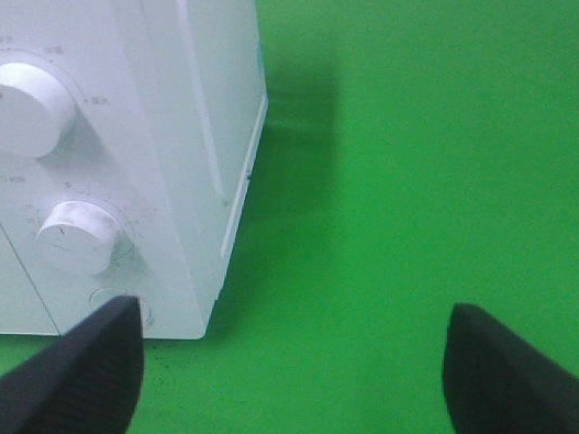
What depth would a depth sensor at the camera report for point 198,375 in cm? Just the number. 33.7
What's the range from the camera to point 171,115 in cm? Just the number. 27.1
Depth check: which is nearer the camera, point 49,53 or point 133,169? point 49,53
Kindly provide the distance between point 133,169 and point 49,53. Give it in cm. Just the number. 6.1
